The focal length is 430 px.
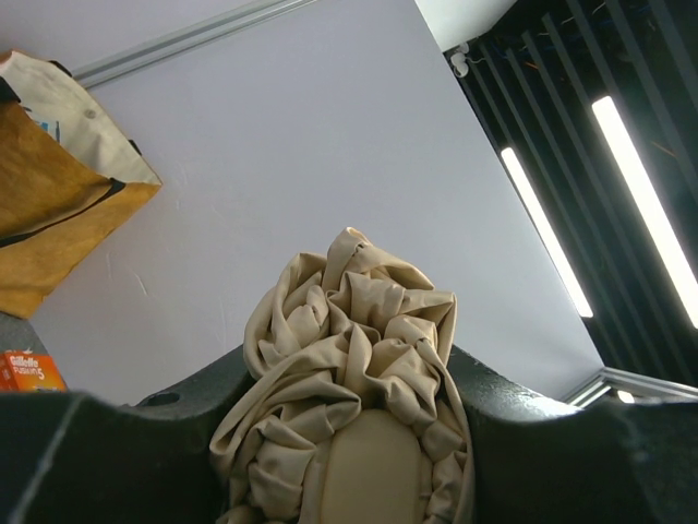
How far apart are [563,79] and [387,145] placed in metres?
1.621

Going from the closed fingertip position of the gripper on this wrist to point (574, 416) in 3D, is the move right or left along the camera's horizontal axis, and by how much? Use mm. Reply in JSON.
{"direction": "right", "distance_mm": 23}

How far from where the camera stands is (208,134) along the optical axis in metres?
0.799

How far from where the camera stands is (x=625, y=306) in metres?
2.355

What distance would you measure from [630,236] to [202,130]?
6.980 ft

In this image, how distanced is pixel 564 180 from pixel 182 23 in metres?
2.174

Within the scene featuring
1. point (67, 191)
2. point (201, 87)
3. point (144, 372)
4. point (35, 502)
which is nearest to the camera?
point (35, 502)

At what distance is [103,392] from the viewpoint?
2.405 ft

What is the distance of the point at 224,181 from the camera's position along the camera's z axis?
802 mm

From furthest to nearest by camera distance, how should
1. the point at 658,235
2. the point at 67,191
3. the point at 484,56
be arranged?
1. the point at 484,56
2. the point at 658,235
3. the point at 67,191

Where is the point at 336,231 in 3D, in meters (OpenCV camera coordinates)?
(-0.037, -0.061, 0.842)

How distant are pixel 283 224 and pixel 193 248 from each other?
0.557ft

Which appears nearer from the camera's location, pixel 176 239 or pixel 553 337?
pixel 176 239

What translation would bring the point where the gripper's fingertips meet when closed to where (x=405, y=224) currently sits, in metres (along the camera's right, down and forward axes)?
(0.103, -0.099, 0.721)

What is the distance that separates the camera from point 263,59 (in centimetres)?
82.7

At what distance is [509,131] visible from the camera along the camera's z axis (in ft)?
8.120

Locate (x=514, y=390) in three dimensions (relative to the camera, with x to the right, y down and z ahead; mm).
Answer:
(30, 24, 80)

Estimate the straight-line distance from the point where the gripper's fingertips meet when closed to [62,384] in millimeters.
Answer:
669

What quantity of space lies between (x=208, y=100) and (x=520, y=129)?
80.12 inches

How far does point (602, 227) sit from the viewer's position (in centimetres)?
224.2

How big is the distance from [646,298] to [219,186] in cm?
231.4

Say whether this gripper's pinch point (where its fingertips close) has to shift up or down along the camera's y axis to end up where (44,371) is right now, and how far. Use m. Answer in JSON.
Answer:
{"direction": "down", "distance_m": 0.135}

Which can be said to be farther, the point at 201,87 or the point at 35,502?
the point at 201,87

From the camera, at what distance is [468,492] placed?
0.067m

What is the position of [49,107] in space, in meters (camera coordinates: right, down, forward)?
(-0.480, -0.244, 0.664)

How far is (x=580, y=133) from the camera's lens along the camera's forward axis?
6.759ft

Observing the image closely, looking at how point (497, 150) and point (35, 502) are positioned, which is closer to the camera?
point (35, 502)
